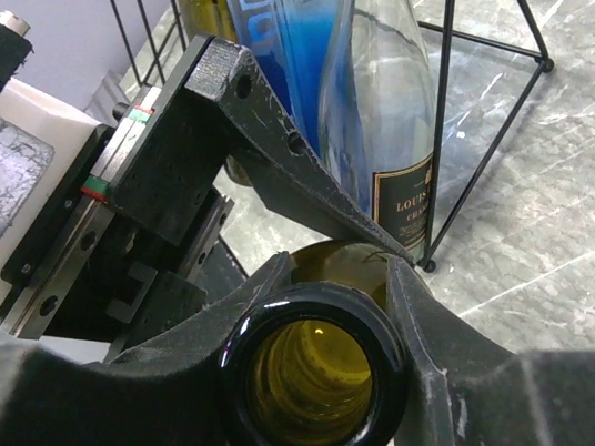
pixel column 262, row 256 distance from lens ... 0.527 m
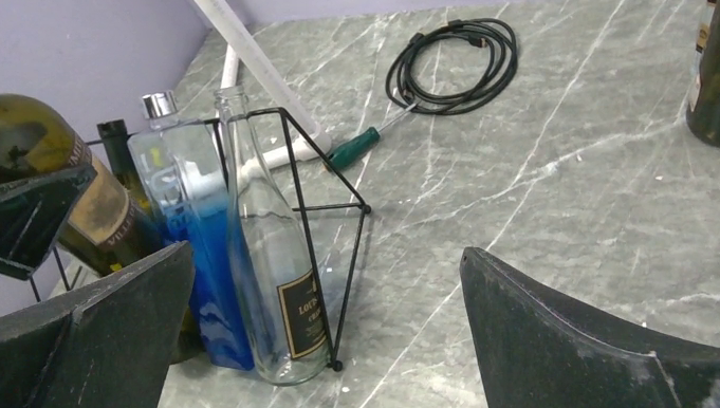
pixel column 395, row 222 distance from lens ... 0.565 m
